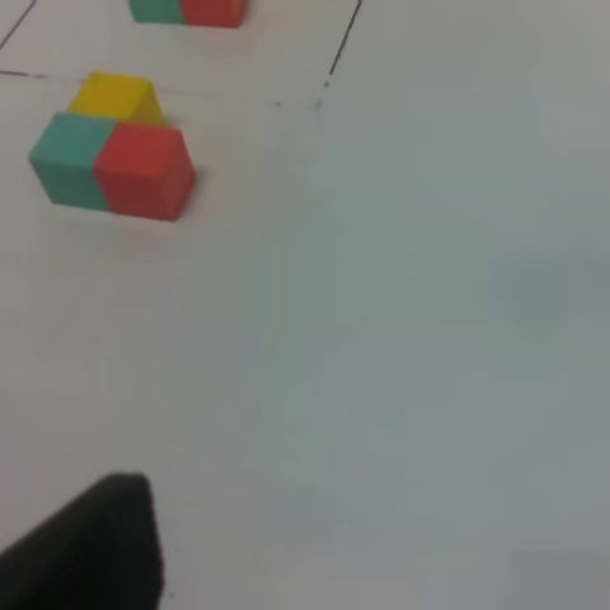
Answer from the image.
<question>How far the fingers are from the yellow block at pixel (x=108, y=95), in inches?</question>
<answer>16.5 inches</answer>
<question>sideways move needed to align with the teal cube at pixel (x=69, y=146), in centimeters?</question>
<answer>19.0 centimeters to the left</answer>
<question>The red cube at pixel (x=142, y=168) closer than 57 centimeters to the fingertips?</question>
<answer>yes</answer>
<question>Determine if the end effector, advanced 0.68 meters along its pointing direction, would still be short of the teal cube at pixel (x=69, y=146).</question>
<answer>no</answer>
